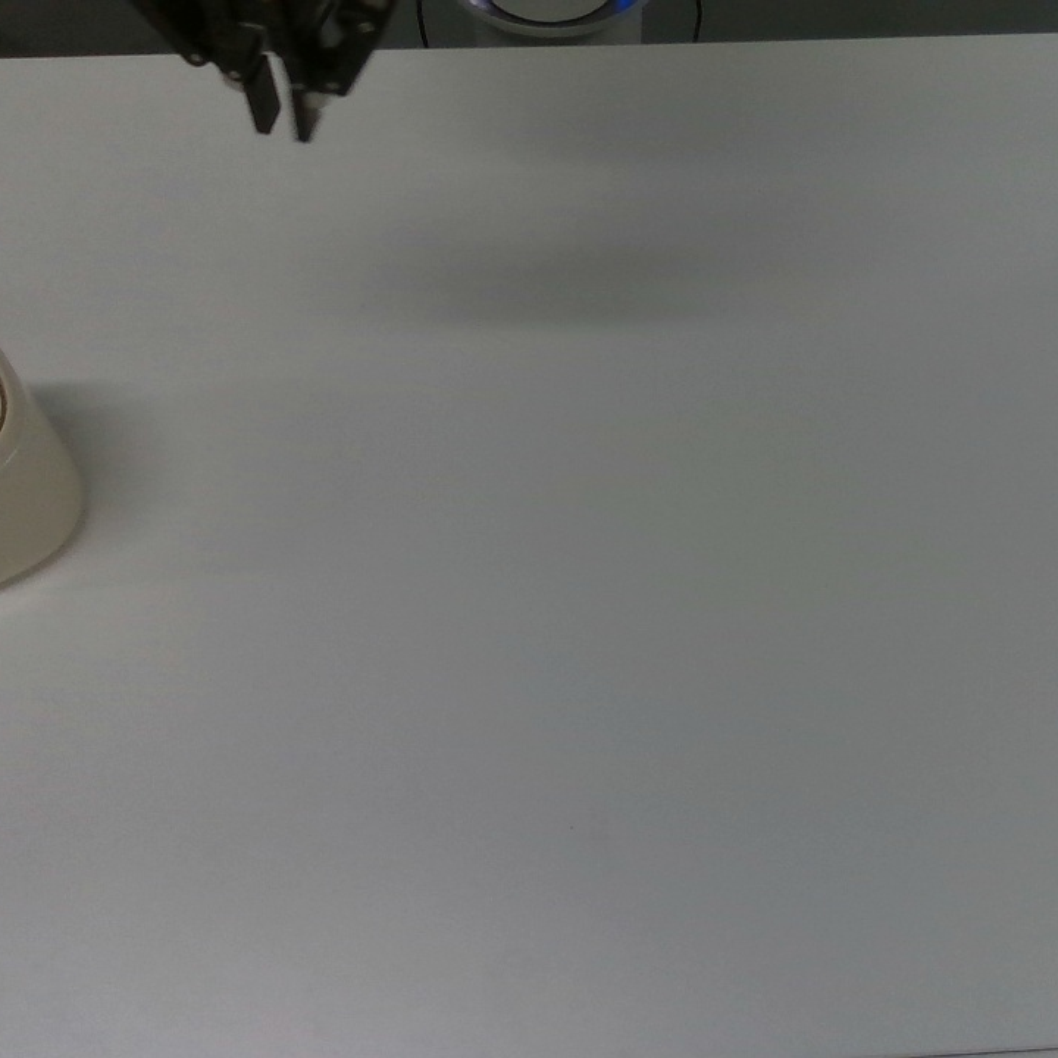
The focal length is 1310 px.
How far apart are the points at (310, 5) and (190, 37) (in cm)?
7.5
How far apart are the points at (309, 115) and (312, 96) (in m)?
0.016
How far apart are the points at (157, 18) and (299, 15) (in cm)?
7.4
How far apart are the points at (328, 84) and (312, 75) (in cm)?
1.3
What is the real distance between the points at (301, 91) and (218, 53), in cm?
4.2
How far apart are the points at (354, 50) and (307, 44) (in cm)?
3.2
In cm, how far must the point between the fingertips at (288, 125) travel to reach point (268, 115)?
1.1
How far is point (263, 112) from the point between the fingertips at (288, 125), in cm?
1.5
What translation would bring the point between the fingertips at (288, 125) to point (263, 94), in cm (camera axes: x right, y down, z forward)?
-0.8, -1.1, -1.6
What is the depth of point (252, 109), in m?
0.663
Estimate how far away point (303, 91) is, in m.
0.641
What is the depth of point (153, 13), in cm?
61.6
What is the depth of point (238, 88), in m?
0.658
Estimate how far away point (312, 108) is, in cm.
66.0
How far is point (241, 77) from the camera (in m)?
0.642
